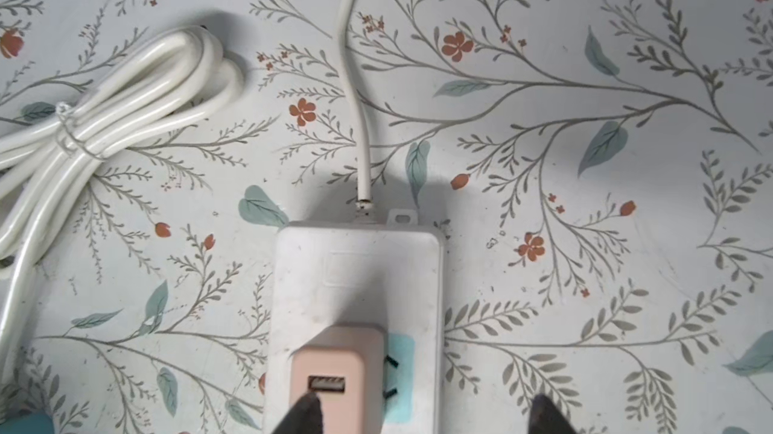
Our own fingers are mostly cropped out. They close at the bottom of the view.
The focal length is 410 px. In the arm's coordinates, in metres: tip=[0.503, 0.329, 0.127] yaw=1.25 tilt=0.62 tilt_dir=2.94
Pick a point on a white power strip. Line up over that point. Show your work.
White power strip: pixel (351, 273)
Spot straight below the gripper: (438, 340)
Error right in the image ~ -0.039 m
Error up in the image ~ 0.027 m
Image right, in the arm's axes = (cos(yaw), sin(yaw)) = (cos(1.25), sin(1.25)) = (0.315, 0.949)
Image up, in the arm's axes = (-sin(yaw), cos(yaw)) = (-0.949, 0.315)
Move = error right * image right + error up * image up = -0.039 * (0.315, 0.949) + 0.027 * (-0.949, 0.315) = (-0.038, -0.029) m
Target = tip + move = (0.503, 0.329) + (-0.038, -0.029) = (0.465, 0.300) m
Distance to move = sqrt((-0.038)**2 + (-0.029)**2) = 0.048 m
Lined up already (within 0.02 m)? 0.048 >= 0.02, so no
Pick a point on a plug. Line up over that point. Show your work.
Plug: pixel (335, 366)
Spot straight below the gripper: (438, 340)
Error right in the image ~ -0.032 m
Error up in the image ~ 0.001 m
Image right, in the arm's axes = (cos(yaw), sin(yaw)) = (cos(1.25), sin(1.25)) = (0.315, 0.949)
Image up, in the arm's axes = (-sin(yaw), cos(yaw)) = (-0.949, 0.315)
Move = error right * image right + error up * image up = -0.032 * (0.315, 0.949) + 0.001 * (-0.949, 0.315) = (-0.011, -0.030) m
Target = tip + move = (0.503, 0.329) + (-0.011, -0.030) = (0.492, 0.299) m
Distance to move = sqrt((-0.011)**2 + (-0.030)**2) = 0.032 m
Lined up already (within 0.02 m)? 0.032 >= 0.02, so no
